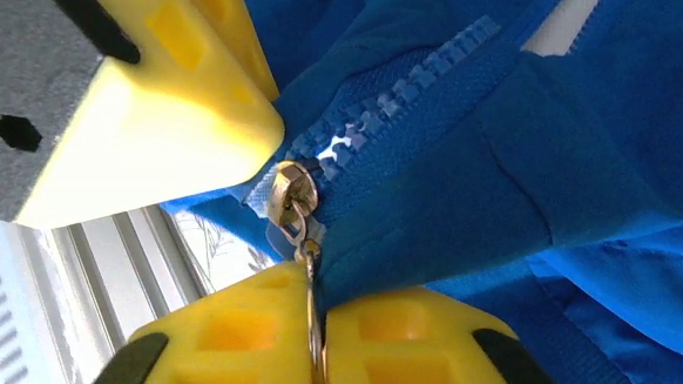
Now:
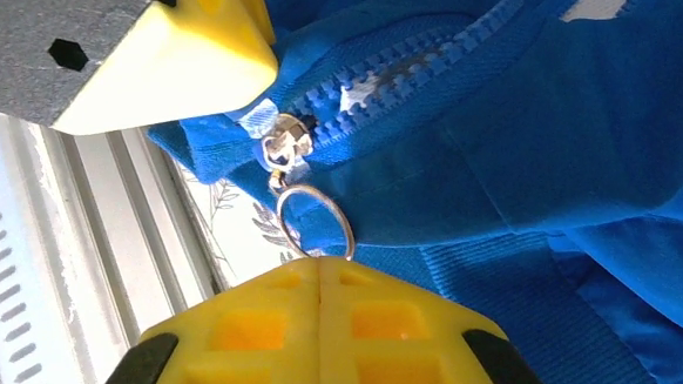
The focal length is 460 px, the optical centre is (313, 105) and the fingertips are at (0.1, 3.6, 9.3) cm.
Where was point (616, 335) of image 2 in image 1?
[604, 354]
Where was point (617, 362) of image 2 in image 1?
[608, 381]
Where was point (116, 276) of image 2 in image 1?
[117, 331]
